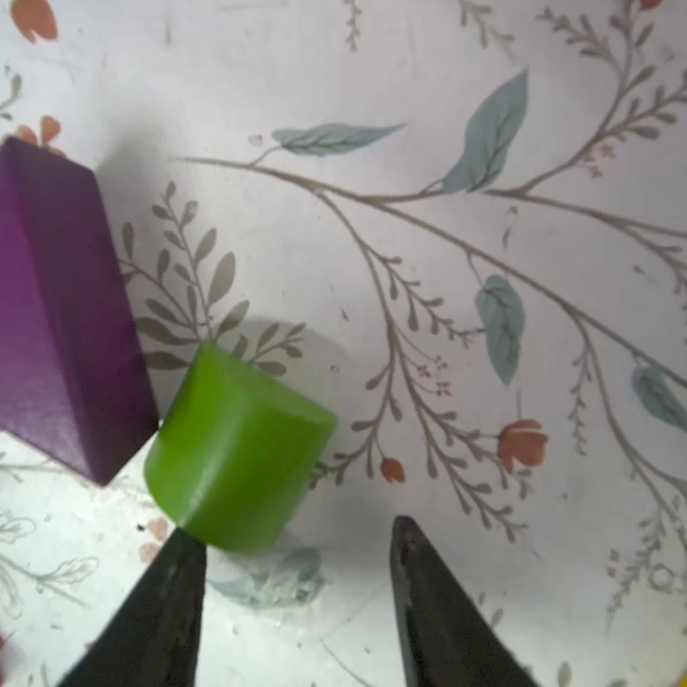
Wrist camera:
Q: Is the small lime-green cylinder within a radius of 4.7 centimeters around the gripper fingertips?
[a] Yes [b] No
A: a
